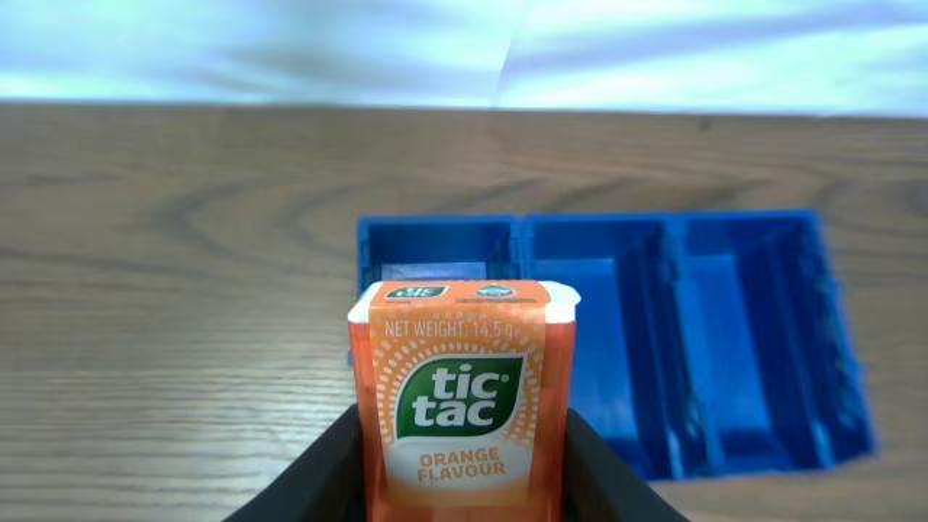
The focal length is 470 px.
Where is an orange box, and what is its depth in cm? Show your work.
Location: (461, 342)
Edge pixels: (358, 400), (567, 400)
Size in pixels = 567 - 358 = 209 px
Actual size: about 3.6 cm
Distance = focal length * actual size / size in pixels = 470 * 3.6 / 209 = 8.1 cm
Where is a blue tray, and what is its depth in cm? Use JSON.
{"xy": [701, 384], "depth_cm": 27.4}
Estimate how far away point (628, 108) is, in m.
0.414
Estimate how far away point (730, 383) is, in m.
0.355
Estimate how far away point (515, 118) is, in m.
0.407
